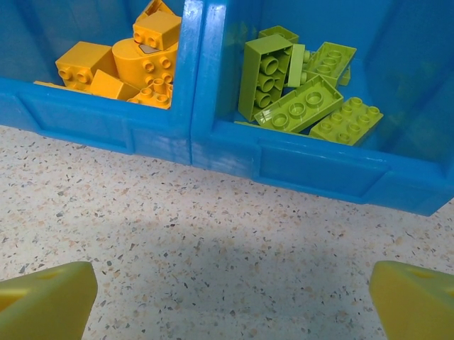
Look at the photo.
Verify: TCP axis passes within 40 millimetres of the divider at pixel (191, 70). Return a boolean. false
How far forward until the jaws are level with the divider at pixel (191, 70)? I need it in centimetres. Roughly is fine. The divider at pixel (191, 70): 9 centimetres.
